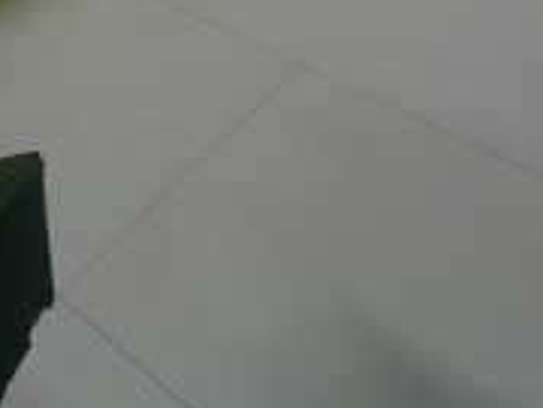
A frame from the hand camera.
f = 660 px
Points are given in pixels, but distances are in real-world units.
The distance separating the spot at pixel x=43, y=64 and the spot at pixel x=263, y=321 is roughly 110 mm.
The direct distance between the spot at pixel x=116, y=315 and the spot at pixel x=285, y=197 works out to 49 mm.
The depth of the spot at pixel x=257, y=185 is 165 mm.
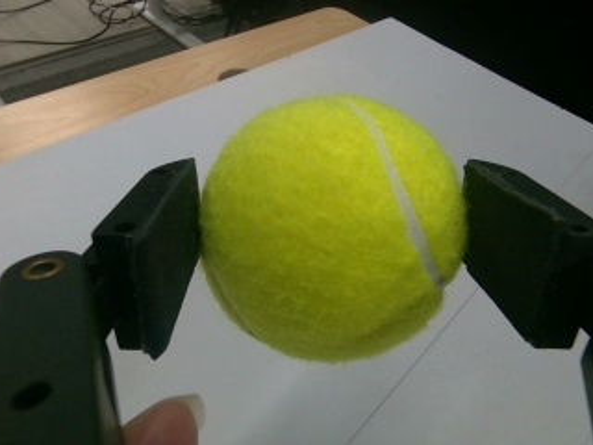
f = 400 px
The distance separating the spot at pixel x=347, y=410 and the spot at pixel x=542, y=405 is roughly 116 mm.
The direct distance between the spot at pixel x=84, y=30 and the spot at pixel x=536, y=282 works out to 2112 mm.
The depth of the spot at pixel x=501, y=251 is 86 mm.
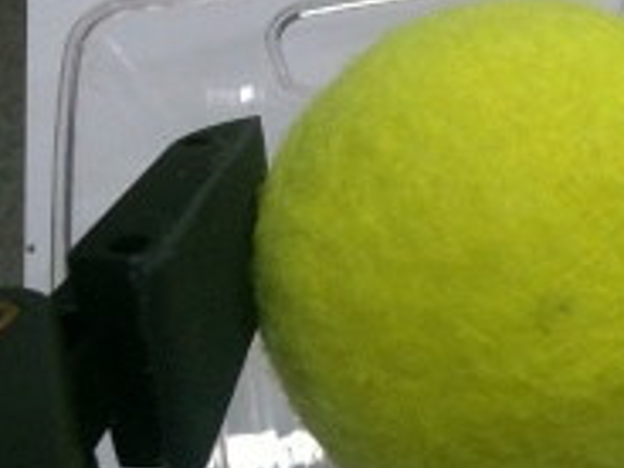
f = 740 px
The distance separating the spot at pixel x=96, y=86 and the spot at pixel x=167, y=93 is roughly 29 mm.
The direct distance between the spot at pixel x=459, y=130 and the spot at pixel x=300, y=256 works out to 21 mm.
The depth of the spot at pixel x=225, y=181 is 92 mm.
